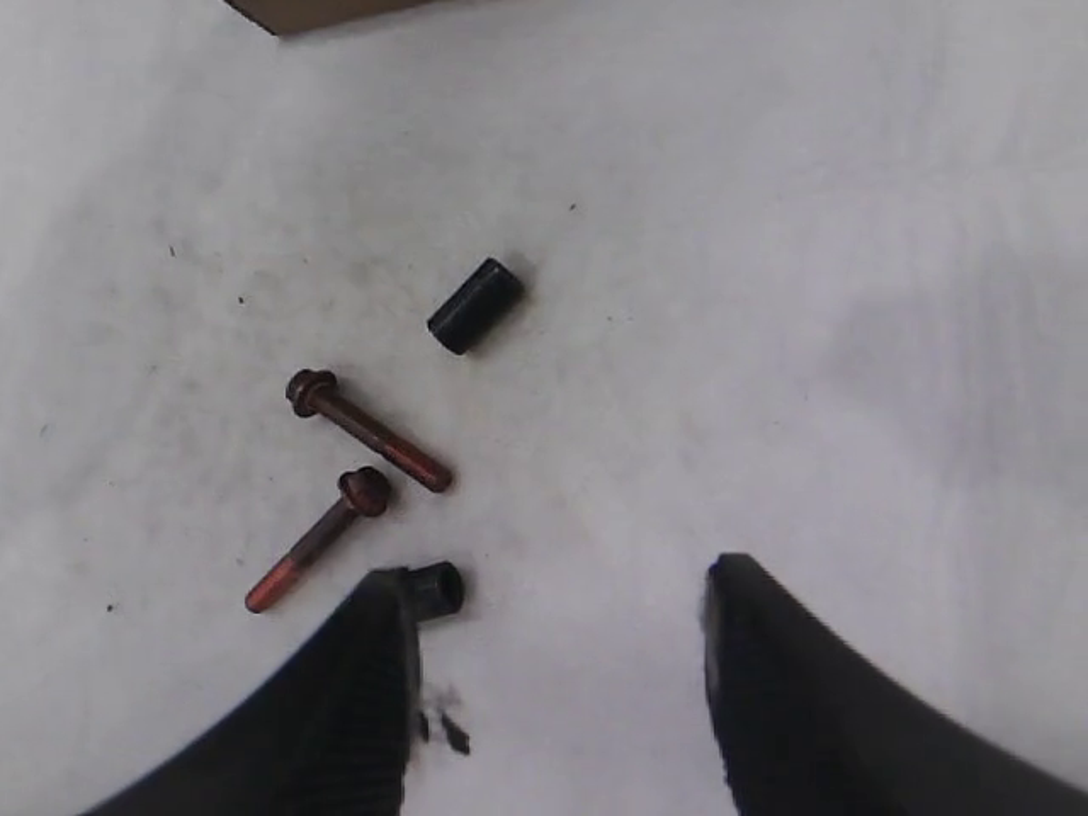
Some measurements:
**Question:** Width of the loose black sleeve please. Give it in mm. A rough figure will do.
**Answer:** About 18 mm.

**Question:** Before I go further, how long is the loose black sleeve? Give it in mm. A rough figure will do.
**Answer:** About 35 mm.

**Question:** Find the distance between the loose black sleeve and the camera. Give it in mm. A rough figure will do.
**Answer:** About 286 mm.

